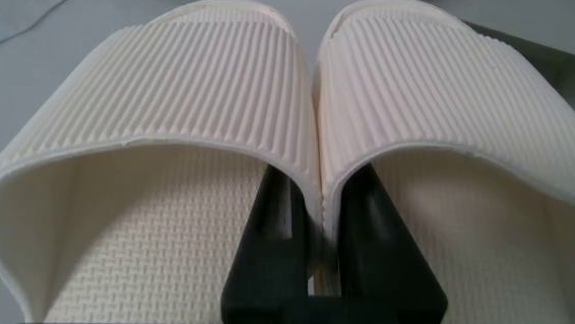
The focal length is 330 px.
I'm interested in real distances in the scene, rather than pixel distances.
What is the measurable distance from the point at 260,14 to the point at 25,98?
98.2 centimetres

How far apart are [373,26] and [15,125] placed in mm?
1000

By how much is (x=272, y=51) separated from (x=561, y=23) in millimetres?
394

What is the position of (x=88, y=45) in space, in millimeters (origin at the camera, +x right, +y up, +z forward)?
(-557, 328, 924)

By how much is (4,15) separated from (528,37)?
135.4 cm

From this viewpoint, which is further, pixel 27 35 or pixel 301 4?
pixel 27 35

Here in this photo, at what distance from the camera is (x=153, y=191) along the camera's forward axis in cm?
12.9

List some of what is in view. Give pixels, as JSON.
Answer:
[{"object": "white slippers", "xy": [202, 85]}]

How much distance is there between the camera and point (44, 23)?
98.3 centimetres

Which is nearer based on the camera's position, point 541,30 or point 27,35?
point 541,30

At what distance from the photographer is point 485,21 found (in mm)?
366

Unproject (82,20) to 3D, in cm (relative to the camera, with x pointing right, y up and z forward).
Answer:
(-60.2, 41.6, 96.7)

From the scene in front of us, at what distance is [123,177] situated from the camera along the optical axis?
5.07 inches

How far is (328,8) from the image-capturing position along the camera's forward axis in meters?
0.391

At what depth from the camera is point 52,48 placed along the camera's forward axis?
938 millimetres

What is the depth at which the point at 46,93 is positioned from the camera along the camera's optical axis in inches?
34.22

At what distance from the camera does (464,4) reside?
37.8cm
